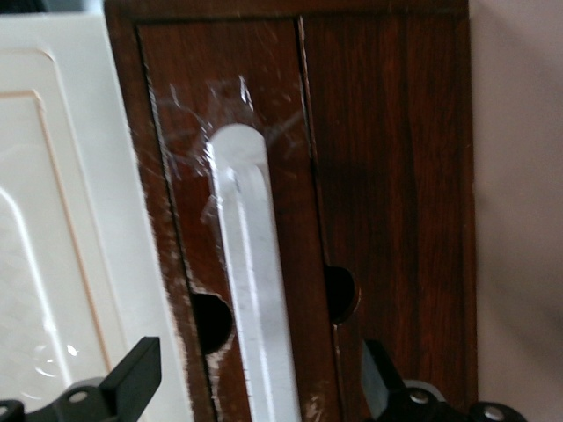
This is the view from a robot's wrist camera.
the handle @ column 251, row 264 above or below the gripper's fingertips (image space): above
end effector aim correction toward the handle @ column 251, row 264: left 0.6 centimeters / up 2.1 centimeters
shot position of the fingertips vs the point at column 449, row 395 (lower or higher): higher
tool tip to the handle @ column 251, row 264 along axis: 3.1 centimeters
